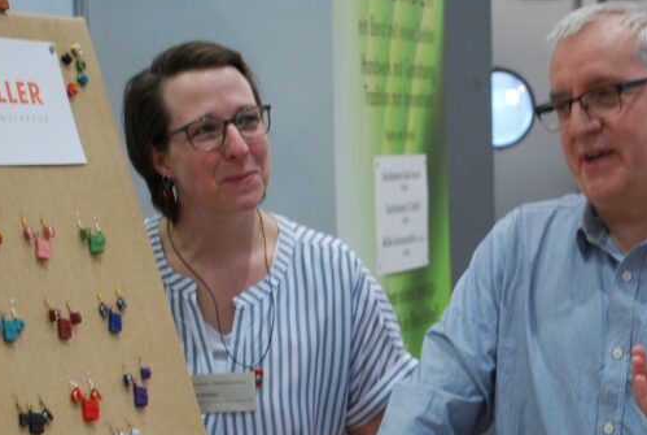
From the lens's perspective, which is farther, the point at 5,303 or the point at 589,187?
the point at 589,187

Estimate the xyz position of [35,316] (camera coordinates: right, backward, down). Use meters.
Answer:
(-0.38, -1.72, 0.13)

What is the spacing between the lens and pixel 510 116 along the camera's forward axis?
6584mm

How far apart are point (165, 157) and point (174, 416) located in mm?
691

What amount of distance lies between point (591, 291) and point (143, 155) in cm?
92

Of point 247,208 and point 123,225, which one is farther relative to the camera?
point 247,208

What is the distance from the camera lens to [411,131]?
3.83m

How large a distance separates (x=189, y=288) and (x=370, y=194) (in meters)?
1.29

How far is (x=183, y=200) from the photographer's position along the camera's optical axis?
7.99 feet

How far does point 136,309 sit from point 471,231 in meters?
2.90

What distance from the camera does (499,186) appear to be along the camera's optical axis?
6.56 meters

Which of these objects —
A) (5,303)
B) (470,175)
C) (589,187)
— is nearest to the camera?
(5,303)

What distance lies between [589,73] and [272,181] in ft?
6.96

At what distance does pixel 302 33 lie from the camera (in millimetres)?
4147

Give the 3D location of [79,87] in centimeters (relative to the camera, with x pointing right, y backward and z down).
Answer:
(-36, -190, -19)

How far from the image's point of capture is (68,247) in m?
1.80

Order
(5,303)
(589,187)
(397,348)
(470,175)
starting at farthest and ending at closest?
(470,175), (397,348), (589,187), (5,303)

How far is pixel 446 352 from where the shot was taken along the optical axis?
2.10 meters

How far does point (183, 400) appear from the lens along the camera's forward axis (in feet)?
6.19

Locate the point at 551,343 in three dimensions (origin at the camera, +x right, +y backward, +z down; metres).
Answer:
(0.38, -2.05, 0.21)

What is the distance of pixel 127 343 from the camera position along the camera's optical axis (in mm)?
1834

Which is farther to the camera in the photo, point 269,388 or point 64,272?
point 269,388

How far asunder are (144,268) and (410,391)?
1.58ft
